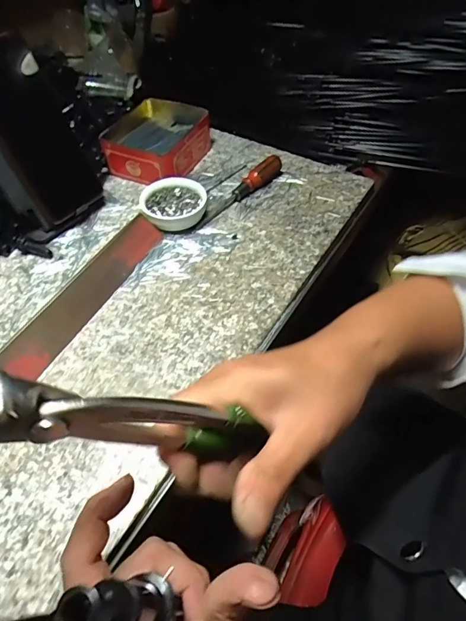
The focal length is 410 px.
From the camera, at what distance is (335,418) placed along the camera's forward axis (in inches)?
7.82

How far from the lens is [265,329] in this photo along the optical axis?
1.223 ft

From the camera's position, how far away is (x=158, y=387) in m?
0.334

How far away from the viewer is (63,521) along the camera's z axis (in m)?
0.273

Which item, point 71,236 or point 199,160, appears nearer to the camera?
point 71,236

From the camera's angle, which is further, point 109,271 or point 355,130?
point 355,130

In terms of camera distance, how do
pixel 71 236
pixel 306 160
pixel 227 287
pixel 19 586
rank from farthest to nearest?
pixel 306 160 > pixel 71 236 > pixel 227 287 > pixel 19 586

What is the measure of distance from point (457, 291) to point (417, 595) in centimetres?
18.7

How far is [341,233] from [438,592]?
346 mm

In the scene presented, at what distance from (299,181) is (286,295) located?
20.0cm

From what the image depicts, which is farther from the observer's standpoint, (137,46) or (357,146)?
(137,46)

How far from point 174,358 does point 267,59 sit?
1.594ft

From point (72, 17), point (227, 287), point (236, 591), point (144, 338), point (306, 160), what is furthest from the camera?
point (72, 17)

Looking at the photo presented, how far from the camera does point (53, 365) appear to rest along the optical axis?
0.351 metres

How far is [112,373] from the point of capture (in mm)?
344

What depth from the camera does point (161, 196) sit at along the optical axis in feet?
1.560

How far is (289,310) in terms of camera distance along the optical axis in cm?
39.4

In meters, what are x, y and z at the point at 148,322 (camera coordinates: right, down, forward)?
(-0.079, 0.011, 0.378)

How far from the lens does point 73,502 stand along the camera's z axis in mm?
281

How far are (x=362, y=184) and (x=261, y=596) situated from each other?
47.3cm

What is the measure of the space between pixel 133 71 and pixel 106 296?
51.8 centimetres

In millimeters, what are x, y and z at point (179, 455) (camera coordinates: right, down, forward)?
(-27, 74, 205)

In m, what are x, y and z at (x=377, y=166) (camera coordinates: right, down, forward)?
(0.190, -0.189, 0.531)
